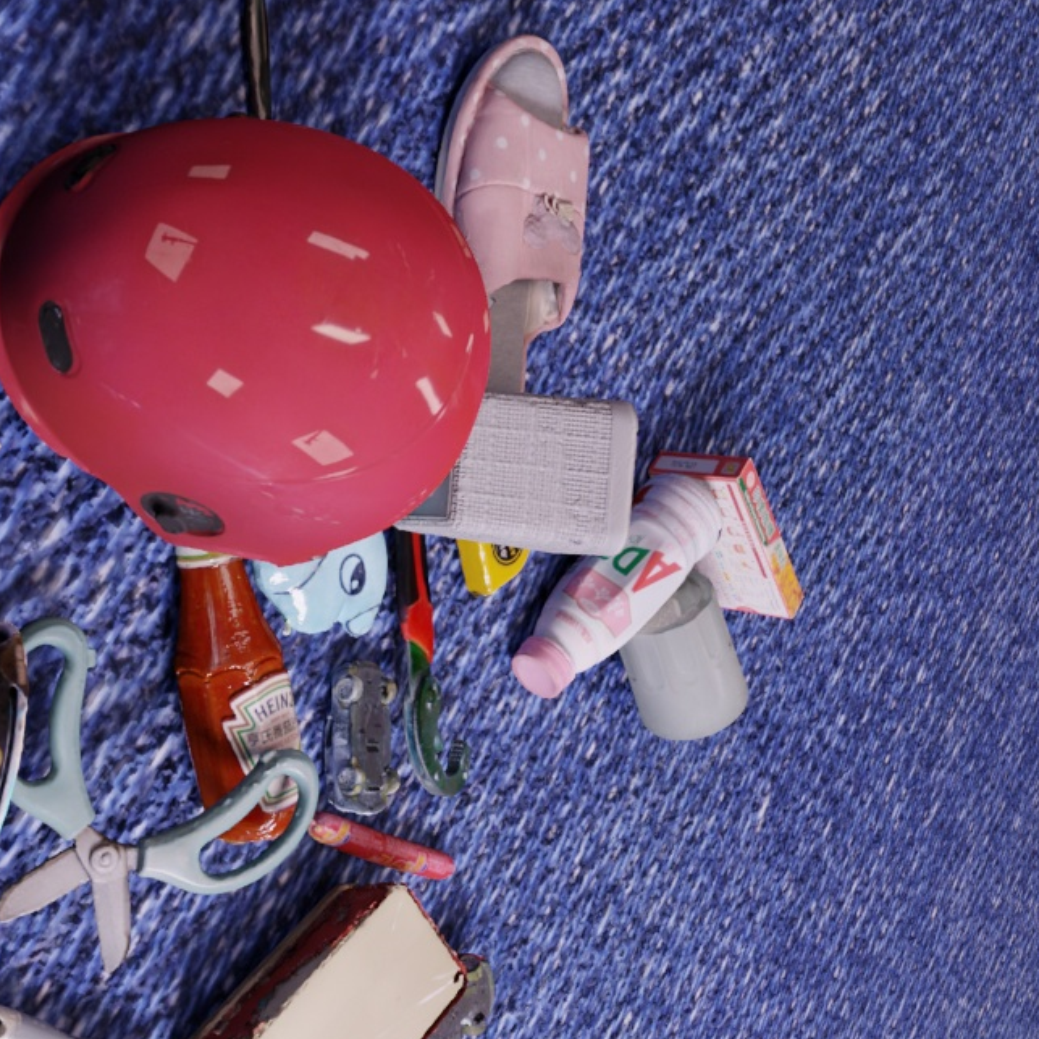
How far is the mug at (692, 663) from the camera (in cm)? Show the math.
Endpoints: (688, 574), (736, 720)
Real span ≈ 11.5 cm
Span in pixels = √((736 − 688)² + (720 − 574)²) = 154 px
Focal length ≈ 1480 px
Depth = focal length × real span / span in pixels = 1480 × 11.5 / 154 = 110.5 cm
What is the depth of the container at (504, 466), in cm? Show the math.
Endpoints: (395, 523), (625, 539)
Real span ≈ 13.2 cm
Span in pixels = √((625 − 395)² + (539 − 523)²) = 231 px
Depth = focal length × real span / span in pixels = 1480 × 13.2 / 231 = 84.6 cm
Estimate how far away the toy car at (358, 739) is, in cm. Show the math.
Endpoints: (363, 661), (363, 816)
Real span ≈ 9.1 cm
Span in pixels = 816 − 661 = 155 px
Depth = focal length × real span / span in pixels = 1480 × 9.1 / 155 = 86.9 cm
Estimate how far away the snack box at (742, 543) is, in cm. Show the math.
Endpoints: (692, 453), (783, 618)
Real span ≈ 14.4 cm
Span in pixels = √((783 − 692)² + (618 − 453)²) = 188 px
Depth = focal length × real span / span in pixels = 1480 × 14.4 / 188 = 113.4 cm
